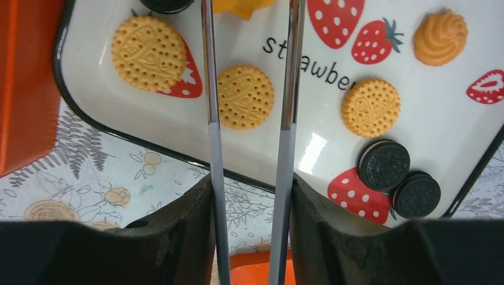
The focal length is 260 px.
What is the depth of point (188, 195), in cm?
10.6
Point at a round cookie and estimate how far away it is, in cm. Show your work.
Location: (149, 59)
Opposite edges: (134, 86), (162, 21)
Apparent span = sqrt((162 - 134)^2 + (86 - 21)^2) = 71 px
True span ≈ 4.7 cm
Depth = focal length * true span / apparent span = 260 * 4.7 / 71 = 17.2 cm
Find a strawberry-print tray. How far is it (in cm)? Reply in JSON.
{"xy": [447, 129], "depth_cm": 23.4}
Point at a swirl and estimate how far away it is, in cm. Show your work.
Location: (441, 32)
Opposite edges: (424, 22), (457, 54)
Apparent span = sqrt((457 - 424)^2 + (54 - 22)^2) = 46 px
True span ≈ 3.7 cm
Depth = focal length * true span / apparent span = 260 * 3.7 / 46 = 20.9 cm
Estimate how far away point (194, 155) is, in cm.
20.9
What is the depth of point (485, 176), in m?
0.26
